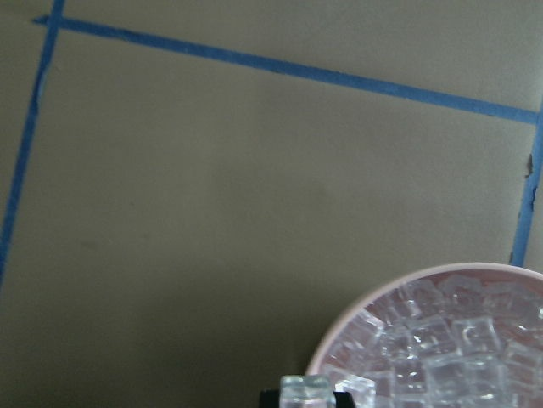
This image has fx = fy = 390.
Estimate the true distance between pixel column 54, row 49 and pixel column 400, row 348. -> About 35.6 cm.
Please report the distance between the lens and pixel column 8, row 295. -> Around 32.8 cm.
Estimate how far from the lens pixel column 268, row 163 is. -> Estimated at 31.9 cm.
distance from pixel column 268, row 163 to pixel column 8, row 295? -> I'd say 24.4 cm.
What's the z-distance of pixel column 54, row 49 from the camera? -> Maybe 33.0 cm.
